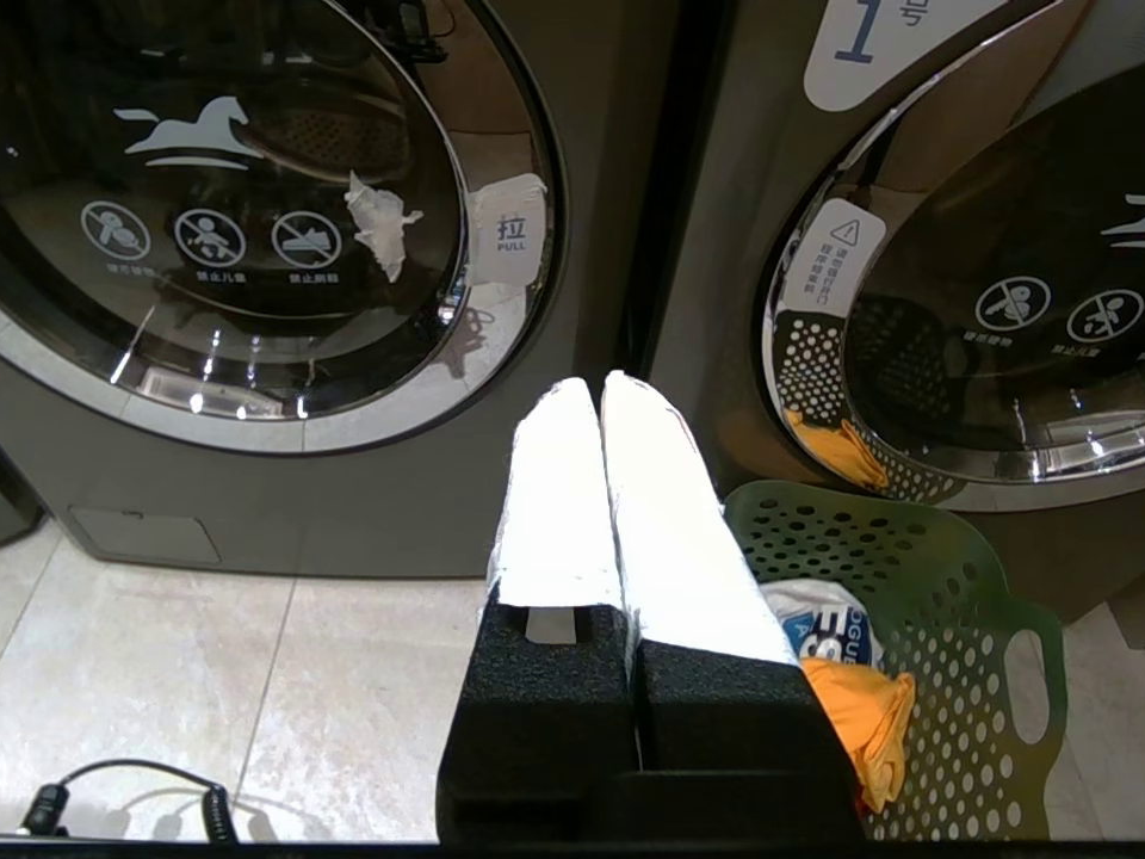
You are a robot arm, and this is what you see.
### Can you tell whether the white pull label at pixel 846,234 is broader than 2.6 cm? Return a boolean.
true

